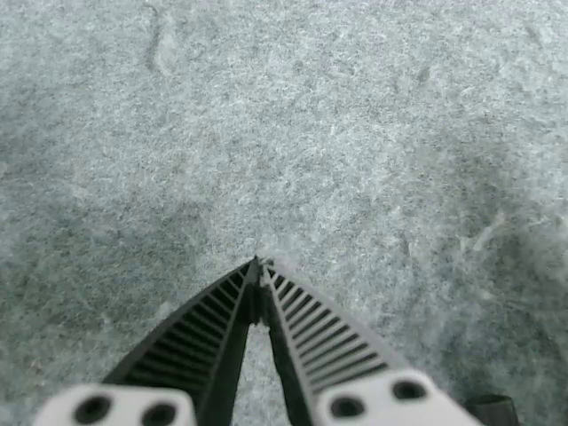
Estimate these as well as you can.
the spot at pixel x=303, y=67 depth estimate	21.7 centimeters
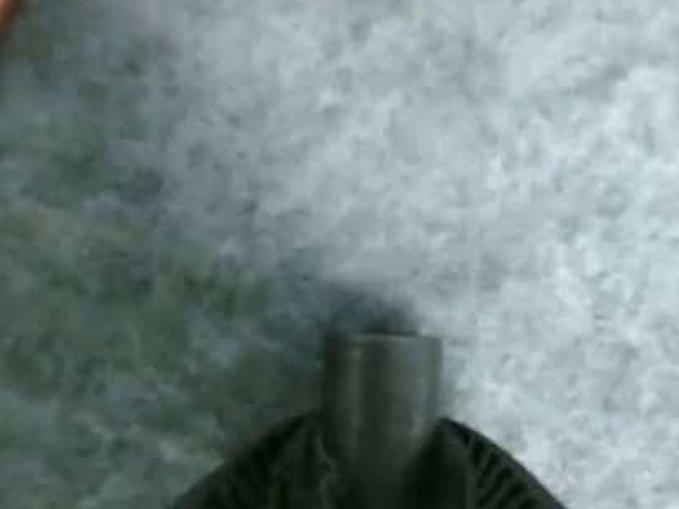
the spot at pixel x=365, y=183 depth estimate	12.0 centimeters
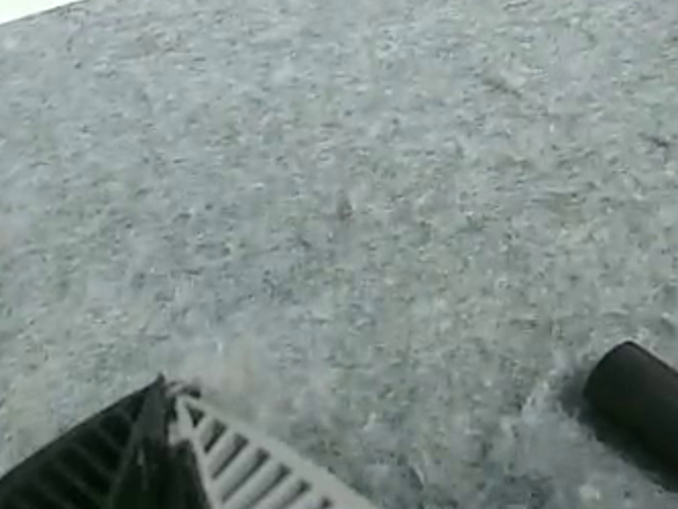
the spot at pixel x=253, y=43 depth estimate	37.6 centimeters
